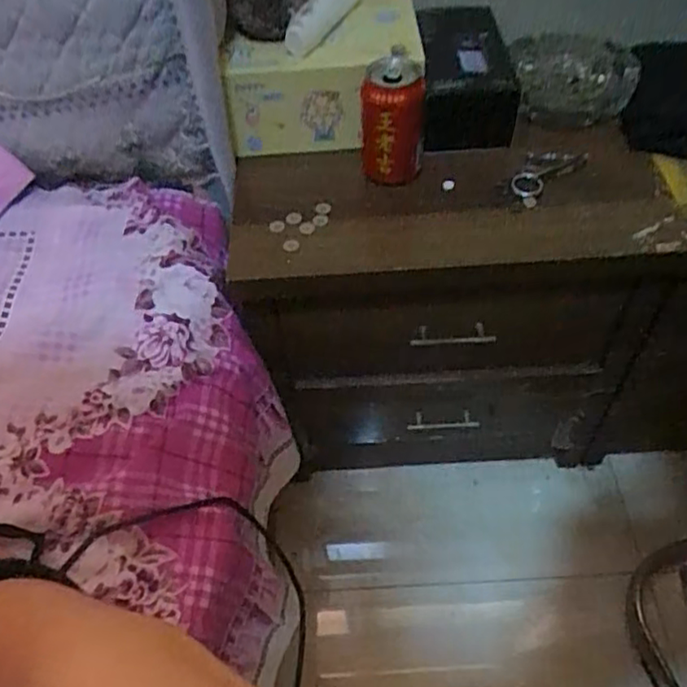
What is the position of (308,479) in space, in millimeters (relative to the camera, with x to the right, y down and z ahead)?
(-53, 209, 975)

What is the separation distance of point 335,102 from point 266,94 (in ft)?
0.229

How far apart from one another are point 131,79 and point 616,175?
0.504m

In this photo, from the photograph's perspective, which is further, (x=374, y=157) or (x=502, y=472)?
(x=502, y=472)

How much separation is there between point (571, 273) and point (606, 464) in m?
0.462

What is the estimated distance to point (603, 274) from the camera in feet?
2.043

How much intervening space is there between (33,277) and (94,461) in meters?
0.226

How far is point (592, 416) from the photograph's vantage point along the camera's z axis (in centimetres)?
85.2

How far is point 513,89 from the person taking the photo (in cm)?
67.8

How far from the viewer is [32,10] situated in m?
0.577

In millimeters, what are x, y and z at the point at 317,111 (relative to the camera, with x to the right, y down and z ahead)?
(-26, -239, 654)

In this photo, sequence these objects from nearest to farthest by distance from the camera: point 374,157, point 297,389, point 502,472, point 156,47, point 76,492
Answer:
1. point 76,492
2. point 156,47
3. point 374,157
4. point 297,389
5. point 502,472

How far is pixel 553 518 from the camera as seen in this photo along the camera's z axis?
935 millimetres

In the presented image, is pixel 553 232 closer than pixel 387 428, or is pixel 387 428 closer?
pixel 553 232

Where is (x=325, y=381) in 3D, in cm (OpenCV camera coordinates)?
(-2.2, 4.6, 77.1)

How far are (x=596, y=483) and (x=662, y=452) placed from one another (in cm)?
11.0

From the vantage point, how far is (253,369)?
638mm

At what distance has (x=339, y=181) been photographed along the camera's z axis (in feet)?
2.325

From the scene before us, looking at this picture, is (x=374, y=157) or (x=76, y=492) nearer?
(x=76, y=492)

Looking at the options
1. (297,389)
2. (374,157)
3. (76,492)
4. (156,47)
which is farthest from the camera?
(297,389)

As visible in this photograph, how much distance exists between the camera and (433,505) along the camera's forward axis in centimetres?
96.0

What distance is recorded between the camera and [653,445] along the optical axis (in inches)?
36.96

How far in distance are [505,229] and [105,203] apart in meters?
0.418
